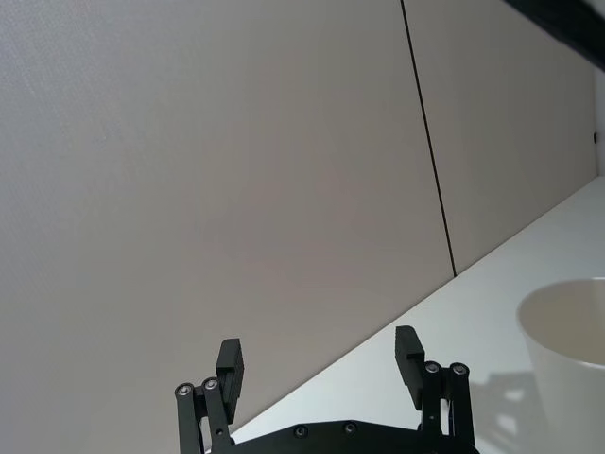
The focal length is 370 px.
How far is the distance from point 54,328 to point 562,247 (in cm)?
58.7

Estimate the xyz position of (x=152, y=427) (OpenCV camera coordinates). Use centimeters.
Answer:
(-13.1, 17.9, 31.9)

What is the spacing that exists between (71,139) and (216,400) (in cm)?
22.5

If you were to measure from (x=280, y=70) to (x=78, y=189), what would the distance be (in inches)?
7.86

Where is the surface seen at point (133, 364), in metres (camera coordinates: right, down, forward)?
(-0.142, 0.119, 0.307)

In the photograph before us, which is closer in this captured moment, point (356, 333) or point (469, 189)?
point (356, 333)

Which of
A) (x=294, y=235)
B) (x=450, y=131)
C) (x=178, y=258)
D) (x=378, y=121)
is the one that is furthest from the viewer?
(x=450, y=131)

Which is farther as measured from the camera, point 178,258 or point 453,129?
point 453,129

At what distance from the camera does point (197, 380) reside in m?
0.335

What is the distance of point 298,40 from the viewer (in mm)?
351

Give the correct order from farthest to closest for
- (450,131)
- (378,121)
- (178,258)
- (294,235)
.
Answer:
(450,131) > (378,121) > (294,235) > (178,258)

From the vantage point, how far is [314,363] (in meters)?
0.400

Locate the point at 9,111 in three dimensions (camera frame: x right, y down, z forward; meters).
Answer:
(-0.200, -0.075, 0.251)

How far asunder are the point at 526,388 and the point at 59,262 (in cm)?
39.2

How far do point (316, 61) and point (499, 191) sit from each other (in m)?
0.340

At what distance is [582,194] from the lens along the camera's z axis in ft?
2.080

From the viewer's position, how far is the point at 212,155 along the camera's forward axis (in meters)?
0.323

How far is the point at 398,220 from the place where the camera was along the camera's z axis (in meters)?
0.442

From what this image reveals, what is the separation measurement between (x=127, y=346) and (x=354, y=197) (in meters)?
0.258

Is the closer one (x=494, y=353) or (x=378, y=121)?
(x=494, y=353)

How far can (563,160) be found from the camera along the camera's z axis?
61.5 centimetres

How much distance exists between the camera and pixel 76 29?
0.264 metres

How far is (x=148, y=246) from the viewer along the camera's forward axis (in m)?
0.304
